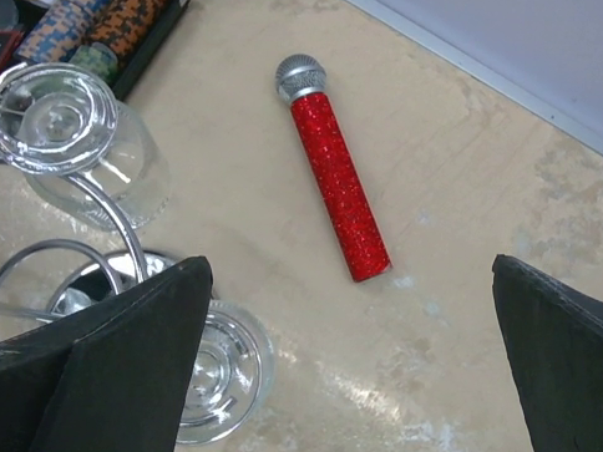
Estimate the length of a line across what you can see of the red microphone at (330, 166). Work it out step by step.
Physical size ≈ 22.5 cm
Edge pixels: (291, 55), (369, 278)
Size in the image = sqrt((369 - 291)^2 + (278 - 55)^2) = 236 px
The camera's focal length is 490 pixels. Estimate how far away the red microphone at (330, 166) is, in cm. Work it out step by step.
Depth = focal length * physical size / size in the image = 490 * 22.5 / 236 = 46.7 cm
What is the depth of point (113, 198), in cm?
26.1
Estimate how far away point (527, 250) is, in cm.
51.0
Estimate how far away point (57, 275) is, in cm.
42.4
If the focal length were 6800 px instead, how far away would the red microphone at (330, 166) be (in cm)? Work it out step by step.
Depth = focal length * physical size / size in the image = 6800 * 22.5 / 236 = 648.3 cm
